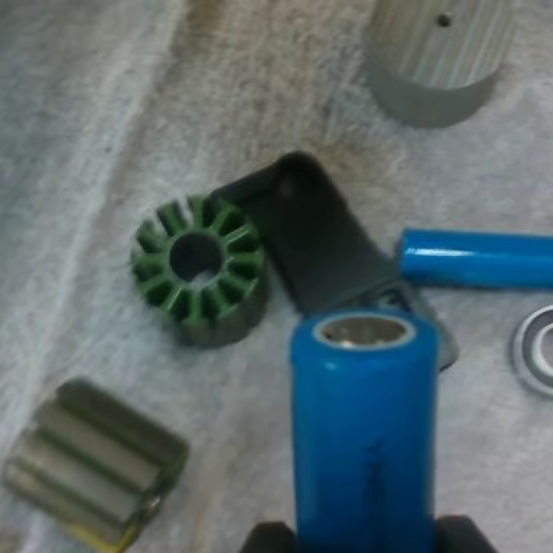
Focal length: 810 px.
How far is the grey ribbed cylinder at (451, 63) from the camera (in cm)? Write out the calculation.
Real size ≈ 4.6 cm
Endpoints: (364, 63), (500, 63)
Size in the image = 500 - 364 = 136 px
Depth = focal length × real size / size in the image = 810 × 4.6 / 136 = 27.4 cm
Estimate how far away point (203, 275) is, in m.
0.240
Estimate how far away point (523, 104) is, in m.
0.287
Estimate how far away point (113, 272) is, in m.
0.271
